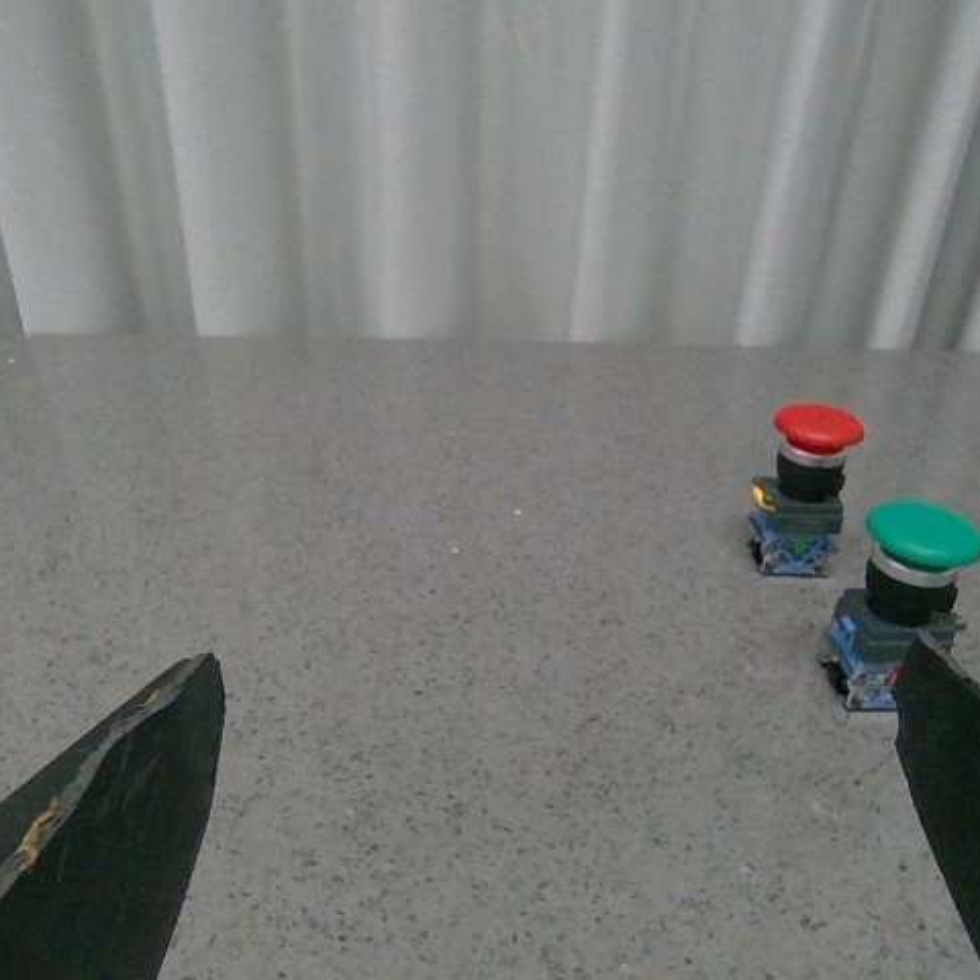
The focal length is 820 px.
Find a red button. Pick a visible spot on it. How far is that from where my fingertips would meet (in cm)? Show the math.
Where the fingertips would meet: at (542, 673), depth: about 10.2 cm
Red button: at (823, 429), depth: about 35.3 cm
Ahead = object depth - fingertip depth = 35.3 - 10.2 = 25.1 cm
Right of the fingertips: about 14.5 cm
Down from the fingertips: about -5.3 cm
Straight-line distance = sqrt(ahead^2 + right^2 + down^2) = sqrt(25.1^2 + 14.5^2 + (-5.3)^2) = 29.5 cm
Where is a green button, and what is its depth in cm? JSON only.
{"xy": [917, 531], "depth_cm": 28.6}
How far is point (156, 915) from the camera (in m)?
0.083
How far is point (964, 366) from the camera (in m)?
0.658
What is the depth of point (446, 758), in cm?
28.6
